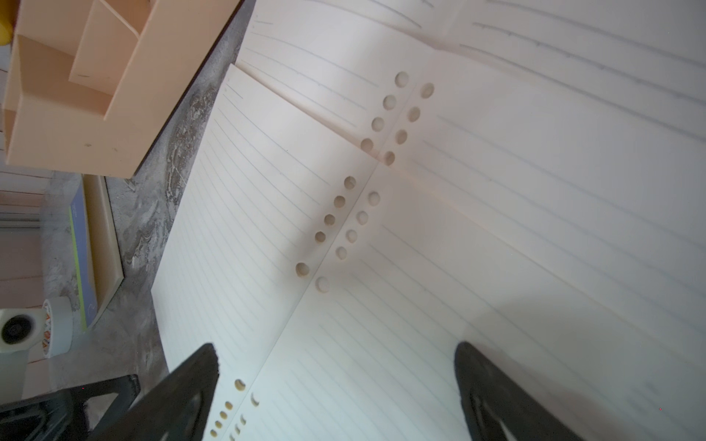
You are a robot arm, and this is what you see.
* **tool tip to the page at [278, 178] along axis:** 7 cm.
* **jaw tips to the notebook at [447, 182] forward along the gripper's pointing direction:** 4 cm.
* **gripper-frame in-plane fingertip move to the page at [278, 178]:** 4 cm left, then 4 cm up.
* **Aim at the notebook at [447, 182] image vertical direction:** Up.
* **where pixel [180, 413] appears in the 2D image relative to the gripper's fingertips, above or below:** Below.
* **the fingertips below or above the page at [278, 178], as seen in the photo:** Below.
